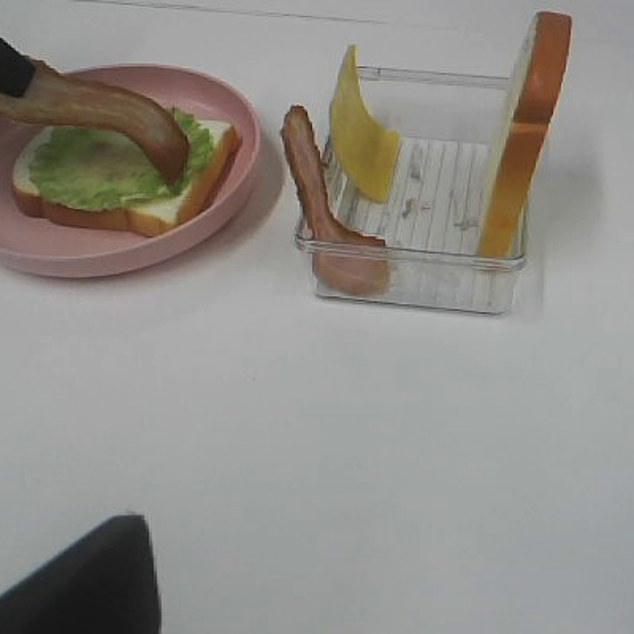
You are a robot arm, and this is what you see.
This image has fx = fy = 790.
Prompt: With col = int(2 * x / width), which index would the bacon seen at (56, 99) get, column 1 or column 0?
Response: Column 0.

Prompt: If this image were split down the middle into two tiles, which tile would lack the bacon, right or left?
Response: Right.

